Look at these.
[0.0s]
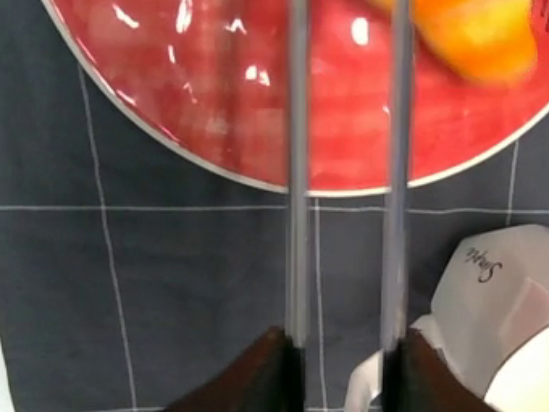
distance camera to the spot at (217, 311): 28.5 cm
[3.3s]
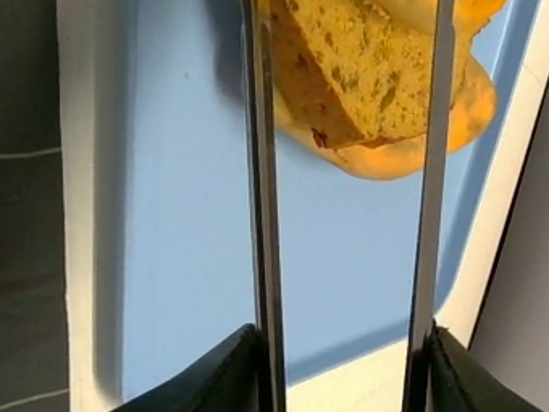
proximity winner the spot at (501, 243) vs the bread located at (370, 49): the bread located at (370, 49)
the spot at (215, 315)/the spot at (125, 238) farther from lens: the spot at (215, 315)
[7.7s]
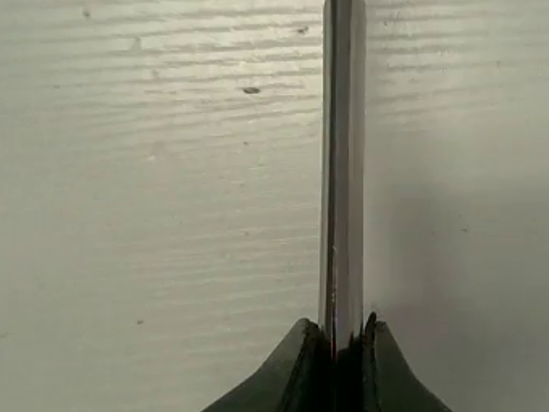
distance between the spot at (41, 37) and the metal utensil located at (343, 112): 9.1 cm
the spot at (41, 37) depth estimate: 20.2 cm
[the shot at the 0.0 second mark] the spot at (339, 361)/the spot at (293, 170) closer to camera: the spot at (293, 170)
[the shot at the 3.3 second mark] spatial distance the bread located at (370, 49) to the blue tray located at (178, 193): 9.3 cm
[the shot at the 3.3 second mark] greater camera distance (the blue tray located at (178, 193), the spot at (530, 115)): the spot at (530, 115)
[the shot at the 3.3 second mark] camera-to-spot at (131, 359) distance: 26.2 cm
